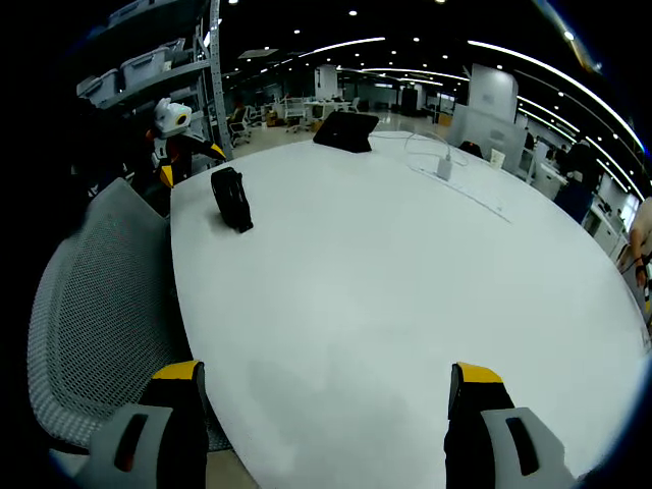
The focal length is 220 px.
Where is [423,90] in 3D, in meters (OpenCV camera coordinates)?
(2.479, -4.346, 3.935)

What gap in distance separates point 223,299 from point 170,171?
271 millimetres

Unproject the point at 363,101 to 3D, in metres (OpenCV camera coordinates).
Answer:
(0.926, -4.076, 4.509)

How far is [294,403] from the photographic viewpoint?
0.474 ft

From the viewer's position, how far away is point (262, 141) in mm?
3266

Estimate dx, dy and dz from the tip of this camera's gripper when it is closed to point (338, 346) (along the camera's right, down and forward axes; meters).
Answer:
(0.006, 0.018, 0.056)

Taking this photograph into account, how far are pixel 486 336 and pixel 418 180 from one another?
1.156ft

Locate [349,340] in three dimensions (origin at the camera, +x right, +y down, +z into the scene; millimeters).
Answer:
(20, 76, 186)

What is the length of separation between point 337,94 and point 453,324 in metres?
6.023

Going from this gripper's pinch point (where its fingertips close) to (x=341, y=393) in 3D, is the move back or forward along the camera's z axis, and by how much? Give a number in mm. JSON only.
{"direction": "forward", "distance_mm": 26}

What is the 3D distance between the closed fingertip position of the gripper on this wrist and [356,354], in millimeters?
59

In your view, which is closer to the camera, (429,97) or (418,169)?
(418,169)

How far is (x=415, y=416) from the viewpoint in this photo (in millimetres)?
131

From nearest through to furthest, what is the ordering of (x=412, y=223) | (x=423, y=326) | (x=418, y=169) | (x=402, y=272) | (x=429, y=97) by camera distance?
1. (x=423, y=326)
2. (x=402, y=272)
3. (x=412, y=223)
4. (x=418, y=169)
5. (x=429, y=97)

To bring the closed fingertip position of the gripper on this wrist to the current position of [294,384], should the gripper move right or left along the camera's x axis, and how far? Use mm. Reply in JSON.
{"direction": "left", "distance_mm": 31}

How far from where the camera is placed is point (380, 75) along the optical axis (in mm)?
3998

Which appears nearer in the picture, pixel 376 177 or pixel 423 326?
pixel 423 326

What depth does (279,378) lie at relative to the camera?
0.160 meters

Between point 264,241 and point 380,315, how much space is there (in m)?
0.177

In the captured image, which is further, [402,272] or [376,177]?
[376,177]

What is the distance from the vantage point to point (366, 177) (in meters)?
0.421

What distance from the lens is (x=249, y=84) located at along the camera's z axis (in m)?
3.848

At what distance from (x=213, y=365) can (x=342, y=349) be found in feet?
0.403

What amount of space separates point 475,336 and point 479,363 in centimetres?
3.0

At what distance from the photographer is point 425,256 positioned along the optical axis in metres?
0.259

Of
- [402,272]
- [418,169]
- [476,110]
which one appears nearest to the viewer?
[402,272]

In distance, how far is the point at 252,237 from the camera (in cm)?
29.0
